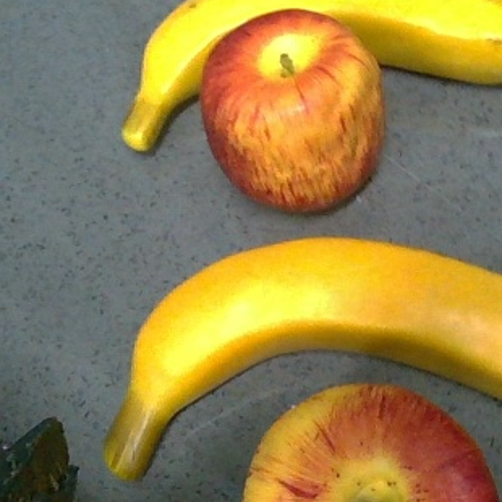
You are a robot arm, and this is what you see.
With x increasing rightward in the image, would sorting the list [the apple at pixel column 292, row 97, the banana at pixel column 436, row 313] by ascending x leave it unchanged?
Answer: Yes
From the camera's viewpoint, on which side of the apple is the banana located: right or left?
Answer: Right
Calling sorted(objects, key=lambda o: o.y) on pixel coordinates with y pointing down, which is last, the banana or the apple?
Answer: The banana
Which has less clearance from the photo's bottom edge, the apple or the banana?
Answer: The banana
